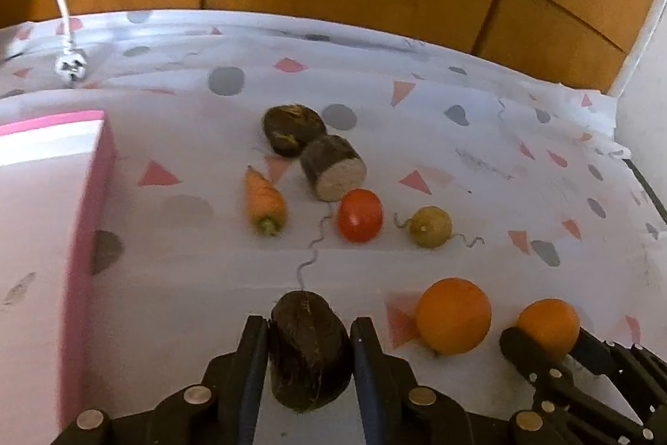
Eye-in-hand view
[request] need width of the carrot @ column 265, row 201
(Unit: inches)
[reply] 1
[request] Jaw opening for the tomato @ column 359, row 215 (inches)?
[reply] 1
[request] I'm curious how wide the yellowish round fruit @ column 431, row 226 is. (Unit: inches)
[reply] 1
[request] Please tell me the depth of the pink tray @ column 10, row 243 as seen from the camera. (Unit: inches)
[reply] 6
